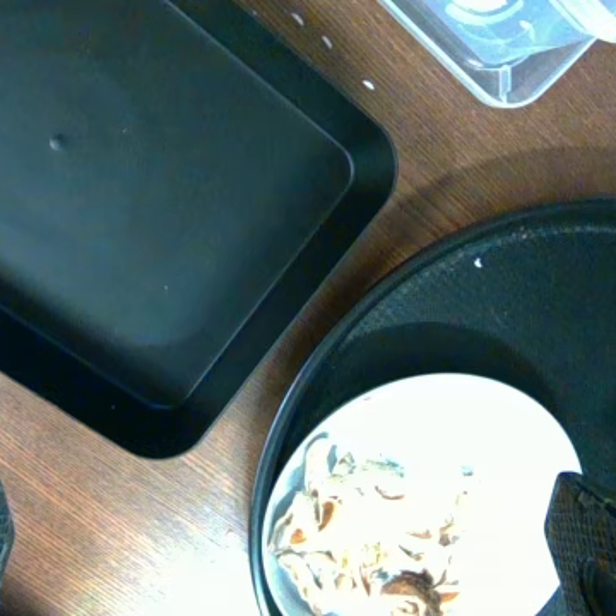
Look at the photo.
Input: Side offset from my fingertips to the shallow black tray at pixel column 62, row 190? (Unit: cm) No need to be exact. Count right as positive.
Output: -11
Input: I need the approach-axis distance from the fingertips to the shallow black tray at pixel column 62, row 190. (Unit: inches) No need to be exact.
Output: 8
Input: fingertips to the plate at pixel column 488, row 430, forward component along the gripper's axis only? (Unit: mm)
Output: 183
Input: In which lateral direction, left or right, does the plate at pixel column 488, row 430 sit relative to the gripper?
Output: right
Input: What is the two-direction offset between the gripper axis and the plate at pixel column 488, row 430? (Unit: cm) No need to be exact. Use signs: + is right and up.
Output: [12, -13]
